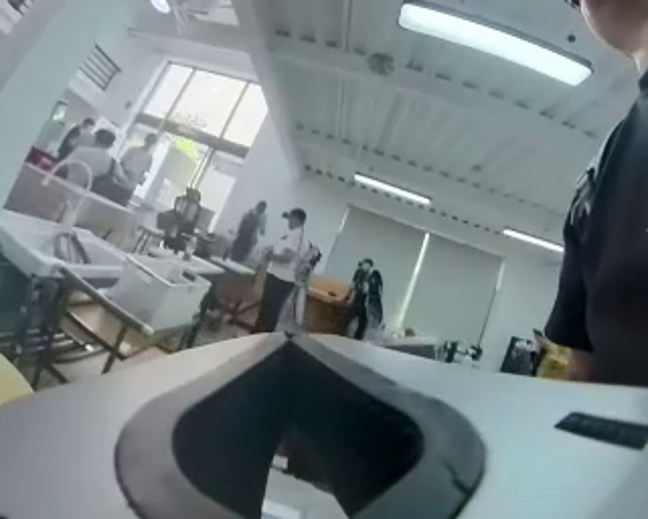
The camera's distance to point (312, 177) comes out to 427 centimeters.
The picture puts point (541, 272) at a depth of 437 centimeters.
Point (529, 315) has a depth from the camera of 437 centimeters.
Point (264, 41) has a depth from the camera of 197 centimeters.
Measured from the camera, point (314, 1) is 165 centimeters away.
